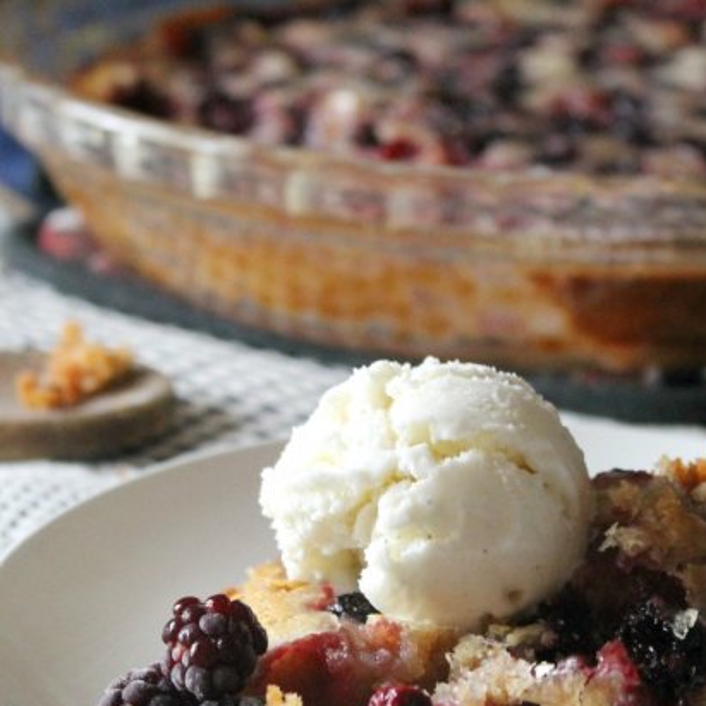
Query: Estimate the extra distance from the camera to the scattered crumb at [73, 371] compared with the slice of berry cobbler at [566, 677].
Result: Around 20.6 cm, I think.
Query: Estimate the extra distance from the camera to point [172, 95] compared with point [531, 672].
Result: Around 37.1 cm, I think.
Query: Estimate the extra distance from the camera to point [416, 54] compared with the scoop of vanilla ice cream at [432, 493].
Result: Around 36.3 cm, I think.
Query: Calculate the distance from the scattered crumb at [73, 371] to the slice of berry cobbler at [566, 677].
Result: Straight line: 24.0 cm.
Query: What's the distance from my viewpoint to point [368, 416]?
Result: Maybe 47.1 cm.
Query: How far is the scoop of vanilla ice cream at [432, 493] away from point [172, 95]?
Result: ~37.4 cm
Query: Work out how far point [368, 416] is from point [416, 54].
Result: Roughly 36.9 cm in a straight line.
